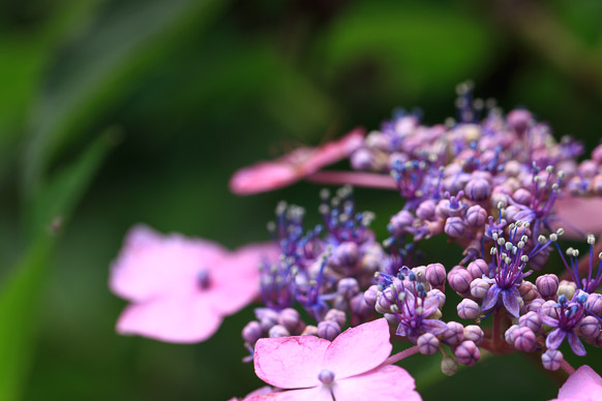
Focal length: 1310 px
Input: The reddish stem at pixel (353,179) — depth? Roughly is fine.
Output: Roughly 21 centimetres from the viewpoint.
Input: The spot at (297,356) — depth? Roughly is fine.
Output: Roughly 16 centimetres from the viewpoint.
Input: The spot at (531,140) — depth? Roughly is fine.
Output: Roughly 20 centimetres from the viewpoint.
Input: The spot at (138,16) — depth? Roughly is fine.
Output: Roughly 26 centimetres from the viewpoint.
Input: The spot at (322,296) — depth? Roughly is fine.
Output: Roughly 18 centimetres from the viewpoint.
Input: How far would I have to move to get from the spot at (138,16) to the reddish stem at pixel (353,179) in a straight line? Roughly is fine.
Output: 7 centimetres or so.
